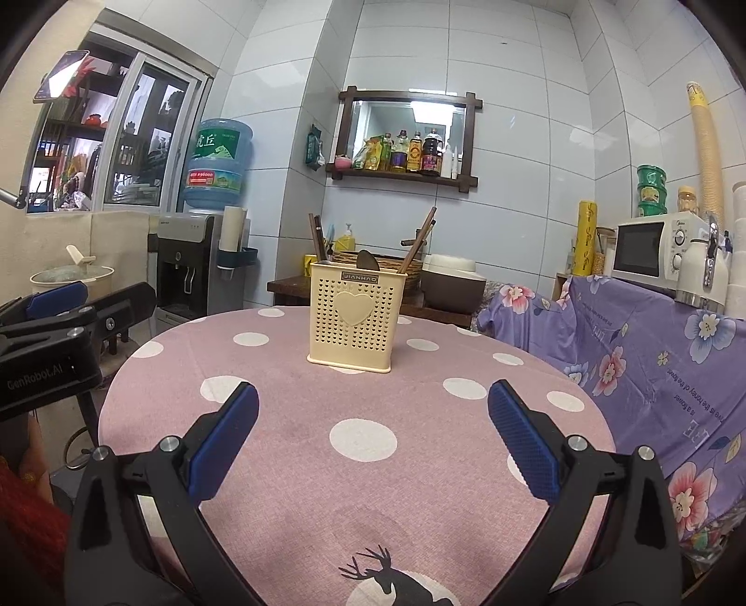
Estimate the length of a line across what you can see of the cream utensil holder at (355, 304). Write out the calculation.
Actual size ≈ 13.1 cm
Edge pixels: (310, 312), (397, 322)
Size in the image = √((397 - 310)² + (322 - 312)²) = 88 px
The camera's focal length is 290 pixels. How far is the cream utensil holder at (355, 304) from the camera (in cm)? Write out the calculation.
Depth = focal length × actual size / size in the image = 290 × 13.1 / 88 = 43.2 cm
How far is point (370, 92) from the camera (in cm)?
127.2
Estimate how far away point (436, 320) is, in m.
0.978
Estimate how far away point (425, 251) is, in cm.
140.3
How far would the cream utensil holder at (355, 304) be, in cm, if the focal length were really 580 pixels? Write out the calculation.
Depth = focal length × actual size / size in the image = 580 × 13.1 / 88 = 86.3 cm
